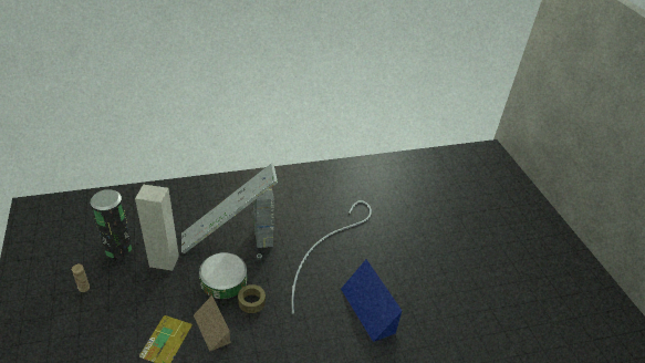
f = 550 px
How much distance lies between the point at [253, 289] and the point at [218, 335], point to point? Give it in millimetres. 112 millimetres.
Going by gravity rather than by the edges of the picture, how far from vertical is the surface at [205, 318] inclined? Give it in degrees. 46 degrees.
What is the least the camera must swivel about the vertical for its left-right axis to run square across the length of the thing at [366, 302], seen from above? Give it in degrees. 29 degrees.
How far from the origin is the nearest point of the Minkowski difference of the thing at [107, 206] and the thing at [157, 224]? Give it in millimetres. 47 millimetres.
